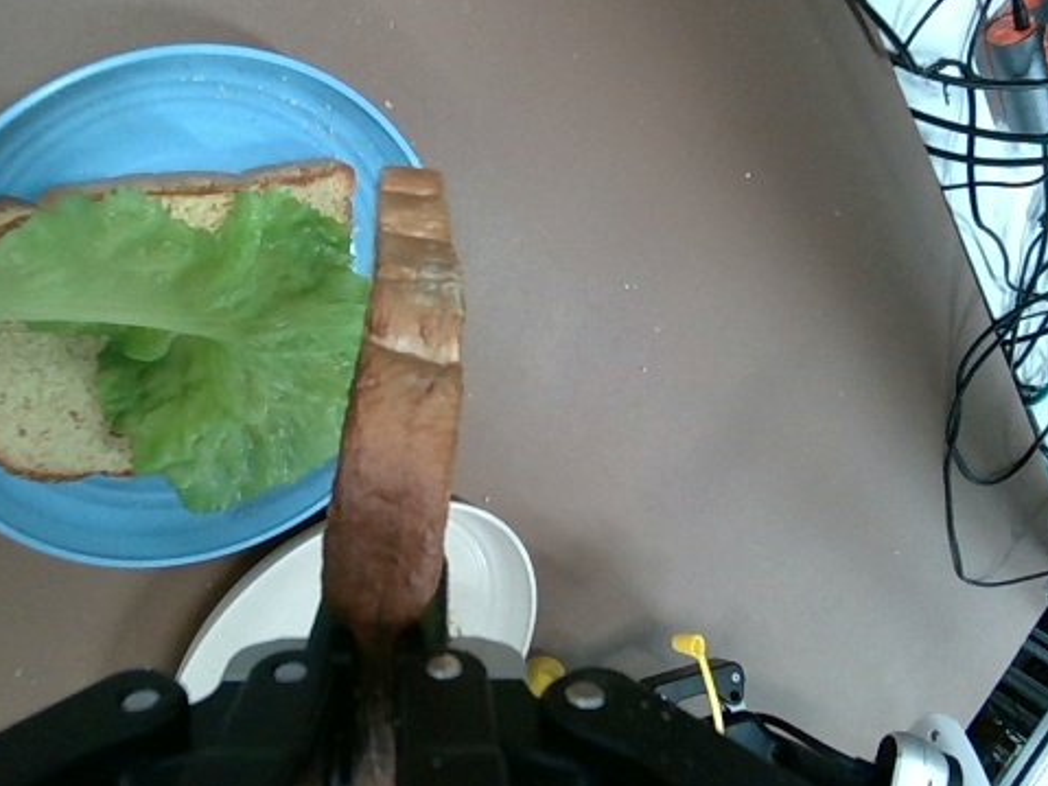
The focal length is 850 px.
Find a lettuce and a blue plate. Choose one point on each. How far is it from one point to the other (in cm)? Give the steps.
Lettuce: pixel (230, 327), depth: about 28.3 cm
Blue plate: pixel (193, 108), depth: about 30.0 cm
Difference in the image plane: about 7.9 cm
Depth difference = 30.0 - 28.3 = 1.7 cm
Distance = sqrt(difference in the image plane^2 + depth difference^2) = sqrt(7.9^2 + 1.7^2) = 8.1 cm
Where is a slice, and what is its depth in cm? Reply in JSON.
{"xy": [22, 388], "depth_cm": 28.2}
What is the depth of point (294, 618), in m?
0.40
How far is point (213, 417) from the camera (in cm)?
29.9
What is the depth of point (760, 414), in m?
0.56
